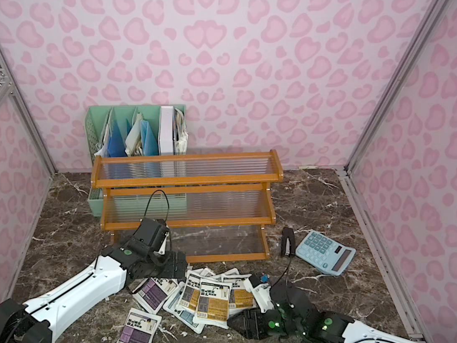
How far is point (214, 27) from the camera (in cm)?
88.3
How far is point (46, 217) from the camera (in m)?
1.104
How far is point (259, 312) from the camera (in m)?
0.732
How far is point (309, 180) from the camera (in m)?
1.206
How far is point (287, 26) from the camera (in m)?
0.881
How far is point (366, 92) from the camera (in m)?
1.028
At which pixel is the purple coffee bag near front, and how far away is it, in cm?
(136, 338), 82.8 cm
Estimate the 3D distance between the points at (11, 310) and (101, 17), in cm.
77.5
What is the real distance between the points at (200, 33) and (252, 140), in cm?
43.6
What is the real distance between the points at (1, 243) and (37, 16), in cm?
66.6
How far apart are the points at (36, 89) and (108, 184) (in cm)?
47.2
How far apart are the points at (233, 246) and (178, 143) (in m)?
0.375
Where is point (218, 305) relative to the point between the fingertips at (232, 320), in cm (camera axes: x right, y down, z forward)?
-3.1, -2.6, 3.3
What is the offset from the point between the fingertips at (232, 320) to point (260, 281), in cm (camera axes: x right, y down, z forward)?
6.2, -11.2, -4.2
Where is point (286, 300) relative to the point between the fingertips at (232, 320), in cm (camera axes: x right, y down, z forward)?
8.4, -11.2, -17.9
